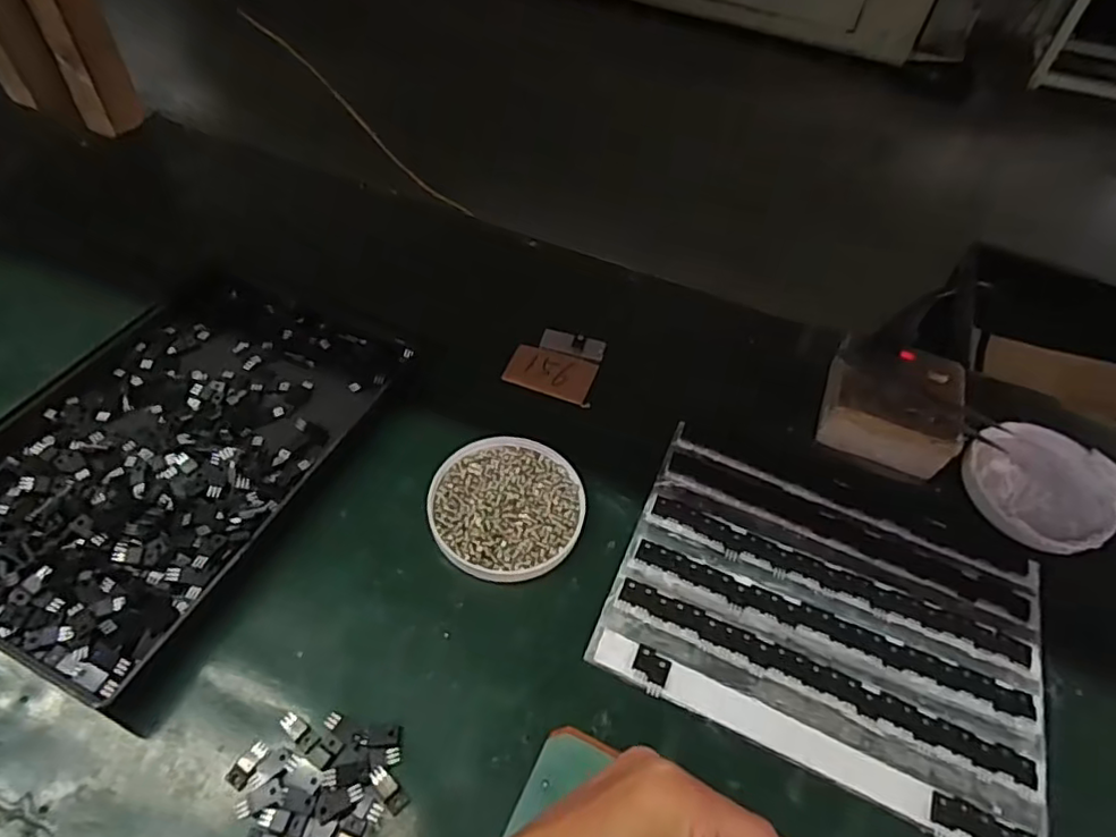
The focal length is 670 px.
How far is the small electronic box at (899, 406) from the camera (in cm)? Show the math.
Edge pixels: (816, 425), (966, 425)
Actual size ≈ 11.0 cm
Size in pixels = 966 - 816 = 150 px
Depth = focal length * actual size / size in pixels = 670 * 11.0 / 150 = 49.1 cm
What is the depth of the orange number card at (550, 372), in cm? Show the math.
Edge pixels: (508, 360), (591, 386)
Actual size ≈ 6.7 cm
Size in pixels = sqrt((591 - 508)^2 + (386 - 360)^2) = 87 px
Depth = focal length * actual size / size in pixels = 670 * 6.7 / 87 = 51.6 cm
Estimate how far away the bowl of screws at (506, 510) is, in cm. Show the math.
Edge pixels: (425, 509), (586, 509)
Actual size ≈ 10.4 cm
Size in pixels = 586 - 425 = 161 px
Depth = focal length * actual size / size in pixels = 670 * 10.4 / 161 = 43.3 cm
